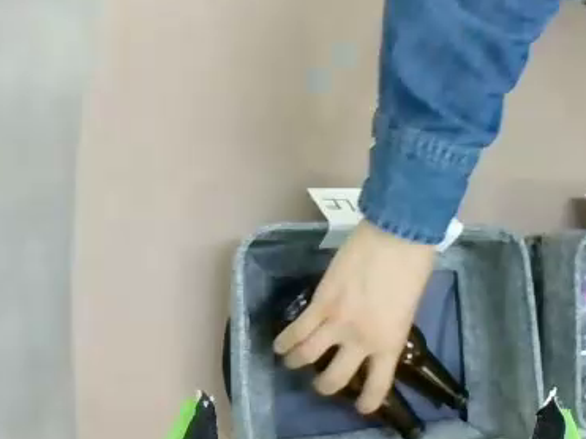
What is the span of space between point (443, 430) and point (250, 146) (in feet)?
1.179

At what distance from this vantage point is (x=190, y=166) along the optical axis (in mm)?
566

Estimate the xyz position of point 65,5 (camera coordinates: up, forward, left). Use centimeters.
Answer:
(56.4, 134.9, 59.3)

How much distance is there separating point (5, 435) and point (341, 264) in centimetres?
111.8

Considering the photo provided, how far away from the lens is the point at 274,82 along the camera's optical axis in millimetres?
601

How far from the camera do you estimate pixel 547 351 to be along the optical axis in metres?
0.585

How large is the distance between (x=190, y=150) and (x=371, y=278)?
24.4 cm

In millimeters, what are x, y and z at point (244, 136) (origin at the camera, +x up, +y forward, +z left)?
(85, 584, 50)

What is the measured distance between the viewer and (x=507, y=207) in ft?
2.119

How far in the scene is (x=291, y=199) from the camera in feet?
1.918

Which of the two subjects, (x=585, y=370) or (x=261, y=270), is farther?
(x=585, y=370)

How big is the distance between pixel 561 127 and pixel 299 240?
40.6cm

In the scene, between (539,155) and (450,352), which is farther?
(539,155)

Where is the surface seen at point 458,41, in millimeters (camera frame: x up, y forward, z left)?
(121, 363, -109)

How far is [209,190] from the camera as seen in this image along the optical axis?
0.567 metres

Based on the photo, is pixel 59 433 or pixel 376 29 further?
pixel 59 433

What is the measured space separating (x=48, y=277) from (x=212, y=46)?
34.31 inches

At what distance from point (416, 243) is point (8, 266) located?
3.638 ft

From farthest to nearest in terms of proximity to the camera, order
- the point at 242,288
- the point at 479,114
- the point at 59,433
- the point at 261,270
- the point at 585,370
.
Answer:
the point at 59,433
the point at 585,370
the point at 261,270
the point at 242,288
the point at 479,114

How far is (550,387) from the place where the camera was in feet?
1.885

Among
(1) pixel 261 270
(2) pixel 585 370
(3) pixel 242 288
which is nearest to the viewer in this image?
(3) pixel 242 288

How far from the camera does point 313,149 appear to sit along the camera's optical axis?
23.60 inches

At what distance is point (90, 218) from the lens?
535mm
